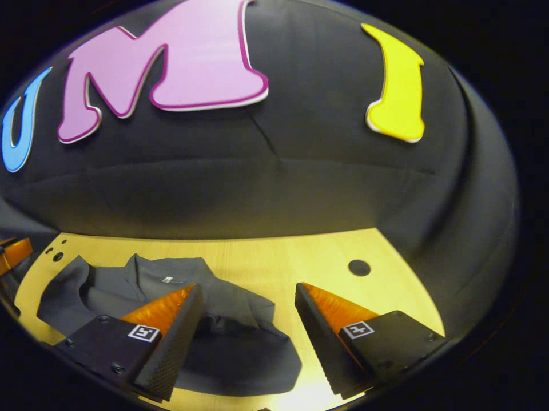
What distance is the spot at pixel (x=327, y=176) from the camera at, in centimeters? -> about 31.0 centimeters
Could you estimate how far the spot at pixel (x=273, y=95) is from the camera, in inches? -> about 7.6 inches
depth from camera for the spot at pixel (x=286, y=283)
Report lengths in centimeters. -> about 31.4 centimeters
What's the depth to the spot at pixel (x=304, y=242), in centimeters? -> about 42.0 centimeters
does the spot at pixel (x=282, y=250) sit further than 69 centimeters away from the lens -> no
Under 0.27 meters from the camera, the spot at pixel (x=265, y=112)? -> yes
